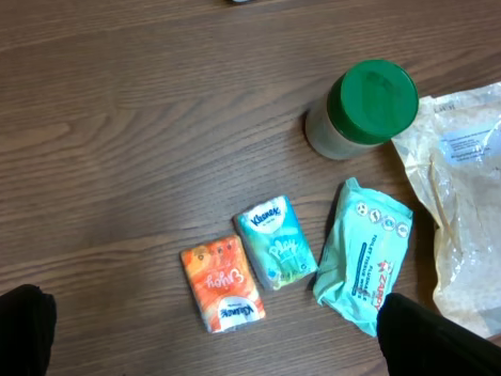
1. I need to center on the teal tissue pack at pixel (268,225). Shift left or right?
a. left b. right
b. right
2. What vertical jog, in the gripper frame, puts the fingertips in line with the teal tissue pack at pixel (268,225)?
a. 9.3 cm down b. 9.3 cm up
a. 9.3 cm down
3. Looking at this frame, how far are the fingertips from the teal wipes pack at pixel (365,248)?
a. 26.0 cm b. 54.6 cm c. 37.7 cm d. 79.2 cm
a. 26.0 cm
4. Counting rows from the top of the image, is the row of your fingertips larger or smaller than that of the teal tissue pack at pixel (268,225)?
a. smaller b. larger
b. larger
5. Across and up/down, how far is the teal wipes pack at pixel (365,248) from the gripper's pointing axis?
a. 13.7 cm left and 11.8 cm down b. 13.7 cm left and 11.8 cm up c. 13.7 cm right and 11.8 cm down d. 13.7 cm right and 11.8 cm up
c. 13.7 cm right and 11.8 cm down
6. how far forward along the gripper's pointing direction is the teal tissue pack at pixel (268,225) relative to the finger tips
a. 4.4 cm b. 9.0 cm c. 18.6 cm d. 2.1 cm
c. 18.6 cm
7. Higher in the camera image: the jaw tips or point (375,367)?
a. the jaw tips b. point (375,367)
a. the jaw tips
